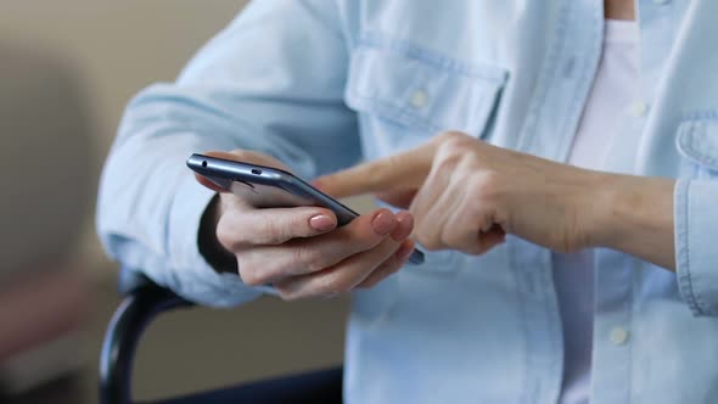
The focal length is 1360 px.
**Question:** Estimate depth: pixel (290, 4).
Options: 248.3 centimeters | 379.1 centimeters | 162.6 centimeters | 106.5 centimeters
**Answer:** 106.5 centimeters

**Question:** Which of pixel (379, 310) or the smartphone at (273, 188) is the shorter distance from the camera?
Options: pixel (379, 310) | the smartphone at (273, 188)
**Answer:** the smartphone at (273, 188)

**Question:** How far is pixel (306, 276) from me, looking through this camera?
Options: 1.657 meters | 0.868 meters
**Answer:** 0.868 meters

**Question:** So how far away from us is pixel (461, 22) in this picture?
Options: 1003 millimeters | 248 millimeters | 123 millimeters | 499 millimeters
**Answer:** 1003 millimeters

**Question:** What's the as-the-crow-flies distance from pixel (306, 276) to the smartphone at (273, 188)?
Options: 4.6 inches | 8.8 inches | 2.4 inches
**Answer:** 4.6 inches

